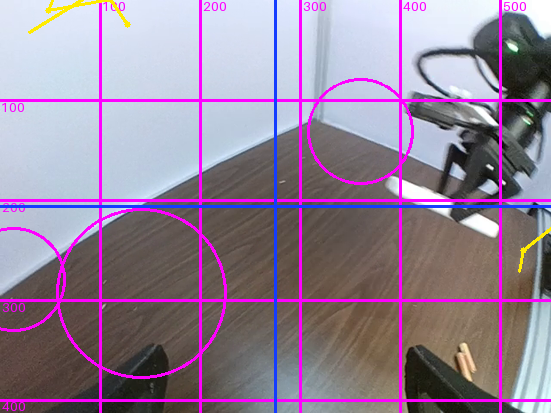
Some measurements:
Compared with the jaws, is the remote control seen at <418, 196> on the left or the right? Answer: right
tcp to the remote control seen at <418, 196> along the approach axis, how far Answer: 18.7cm
